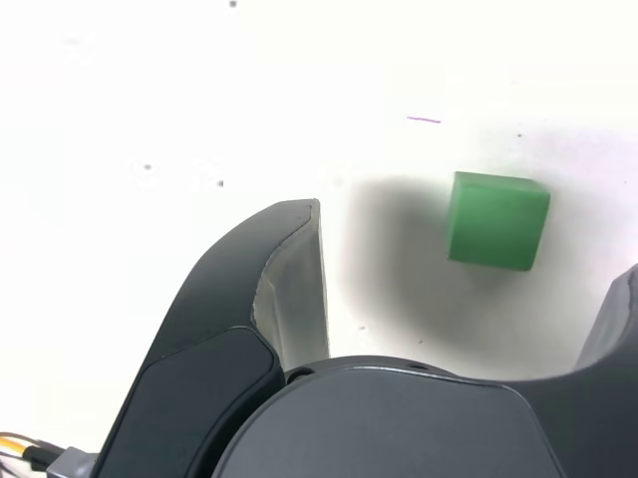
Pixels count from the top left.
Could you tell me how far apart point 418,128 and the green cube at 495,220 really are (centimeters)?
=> About 6.9 cm
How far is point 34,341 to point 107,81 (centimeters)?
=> About 26.8 cm
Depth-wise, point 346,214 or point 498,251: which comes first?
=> Point 498,251
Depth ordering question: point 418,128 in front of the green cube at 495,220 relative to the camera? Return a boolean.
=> False
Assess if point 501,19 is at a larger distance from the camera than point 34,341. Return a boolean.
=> False
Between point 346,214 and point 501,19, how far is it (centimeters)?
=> About 13.2 cm
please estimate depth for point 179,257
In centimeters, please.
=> About 29.4 cm
